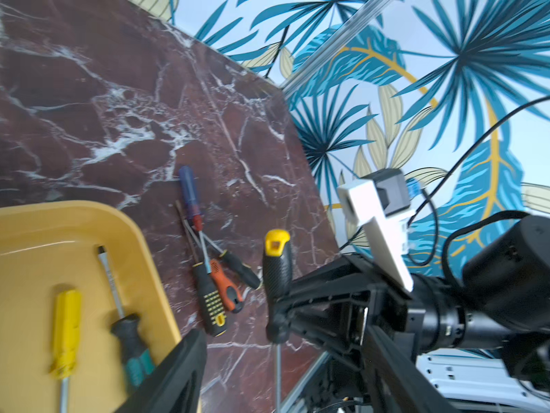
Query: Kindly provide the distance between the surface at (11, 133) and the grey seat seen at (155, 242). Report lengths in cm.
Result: no grey seat in view
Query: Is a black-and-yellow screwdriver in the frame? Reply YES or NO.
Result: YES
